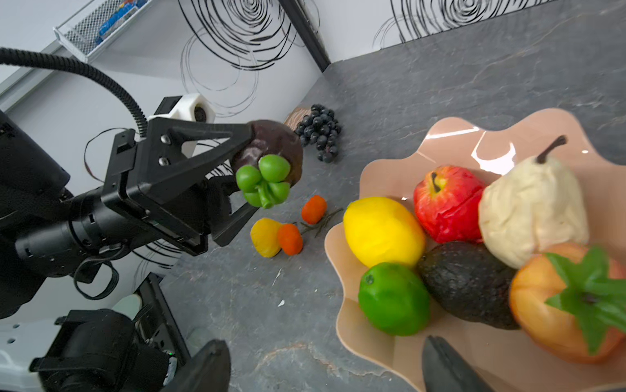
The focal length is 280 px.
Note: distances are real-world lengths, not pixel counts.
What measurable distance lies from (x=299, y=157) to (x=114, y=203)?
0.130m

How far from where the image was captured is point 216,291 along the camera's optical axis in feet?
1.566

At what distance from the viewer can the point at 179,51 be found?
643 mm

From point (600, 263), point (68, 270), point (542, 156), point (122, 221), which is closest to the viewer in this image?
point (600, 263)

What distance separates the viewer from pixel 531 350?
177 mm

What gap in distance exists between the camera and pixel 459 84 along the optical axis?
1.387ft

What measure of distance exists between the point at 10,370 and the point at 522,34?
0.758m

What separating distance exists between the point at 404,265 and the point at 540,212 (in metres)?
0.107

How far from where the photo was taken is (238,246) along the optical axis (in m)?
0.524

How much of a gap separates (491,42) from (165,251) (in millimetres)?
784

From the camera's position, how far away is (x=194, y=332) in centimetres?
44.7

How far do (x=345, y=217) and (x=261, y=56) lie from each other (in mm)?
641

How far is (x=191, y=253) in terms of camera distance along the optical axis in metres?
0.257

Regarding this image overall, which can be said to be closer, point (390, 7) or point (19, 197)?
point (19, 197)

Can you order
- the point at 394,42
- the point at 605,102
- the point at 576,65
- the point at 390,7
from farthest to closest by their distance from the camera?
the point at 394,42
the point at 390,7
the point at 576,65
the point at 605,102

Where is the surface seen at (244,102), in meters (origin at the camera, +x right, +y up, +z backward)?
(-0.183, 0.236, -0.748)

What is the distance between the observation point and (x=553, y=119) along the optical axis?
224 mm

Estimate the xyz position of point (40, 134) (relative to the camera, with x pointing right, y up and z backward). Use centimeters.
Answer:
(-50.3, 10.7, -52.8)

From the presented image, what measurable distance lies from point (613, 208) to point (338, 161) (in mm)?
358

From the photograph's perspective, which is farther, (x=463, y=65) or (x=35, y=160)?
(x=463, y=65)

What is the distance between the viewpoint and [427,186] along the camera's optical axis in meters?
0.255

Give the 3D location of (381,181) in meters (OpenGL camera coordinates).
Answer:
(0.081, 0.016, -0.321)
